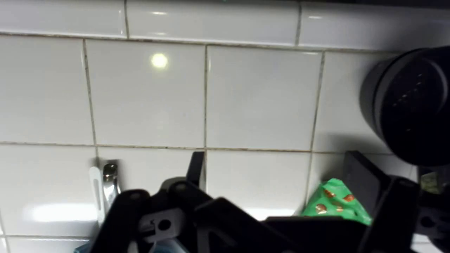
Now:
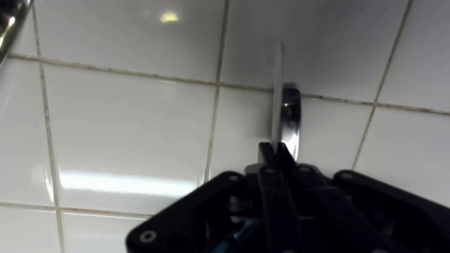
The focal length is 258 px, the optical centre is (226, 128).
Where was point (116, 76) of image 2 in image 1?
[31, 147]
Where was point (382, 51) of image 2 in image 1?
[198, 115]
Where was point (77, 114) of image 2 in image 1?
[9, 172]
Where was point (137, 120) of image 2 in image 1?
[48, 173]
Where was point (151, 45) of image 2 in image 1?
[49, 126]
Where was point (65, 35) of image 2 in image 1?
out of view
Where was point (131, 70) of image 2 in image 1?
[39, 142]
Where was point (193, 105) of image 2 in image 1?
[83, 160]
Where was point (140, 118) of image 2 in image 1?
[50, 171]
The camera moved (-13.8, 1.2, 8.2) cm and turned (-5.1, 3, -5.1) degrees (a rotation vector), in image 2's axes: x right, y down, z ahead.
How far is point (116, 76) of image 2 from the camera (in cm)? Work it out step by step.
Match in image 1: (31, 147)
Lens distortion: small
Corrected for the turn = (31, 147) rotated by (5.1, -3, 5.1) degrees = (9, 106)
Parallax in x = 9 - 116 = -107 px
Pixels from centre = 9 - 226 = -217 px
Depth = (focal length * move right - pixels from centre * move ahead) / parallax = (258 * (-13.8) - (-217) * 8.2) / (-107) = (-3560.4 - (-1779.4)) / (-107) = -1781 / (-107) = 16.6 cm
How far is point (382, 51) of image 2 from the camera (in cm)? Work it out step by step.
Match in image 1: (198, 115)
Lens distortion: small
Corrected for the turn = (198, 115) rotated by (5.1, -3, 5.1) degrees = (186, 89)
Parallax in x = 186 - 382 = -196 px
Pixels from centre = 186 - 226 = -40 px
Depth = (focal length * move right - pixels from centre * move ahead) / parallax = (258 * (-13.8) - (-40) * 8.2) / (-196) = (-3560.4 - (-328)) / (-196) = -3232.4 / (-196) = 16.5 cm
